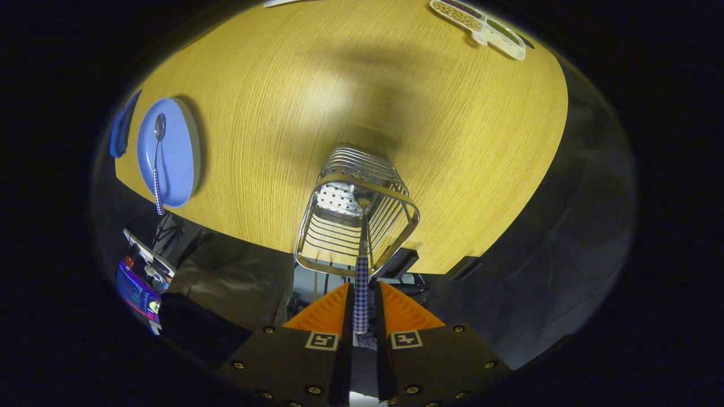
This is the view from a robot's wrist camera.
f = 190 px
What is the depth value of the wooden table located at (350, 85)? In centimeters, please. 13.1 centimeters
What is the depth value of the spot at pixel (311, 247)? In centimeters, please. 27.3 centimeters
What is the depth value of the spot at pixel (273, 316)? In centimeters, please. 32.6 centimeters
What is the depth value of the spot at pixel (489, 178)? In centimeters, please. 20.2 centimeters
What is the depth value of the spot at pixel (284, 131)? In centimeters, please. 15.8 centimeters
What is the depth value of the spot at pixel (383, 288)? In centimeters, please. 12.4 centimeters
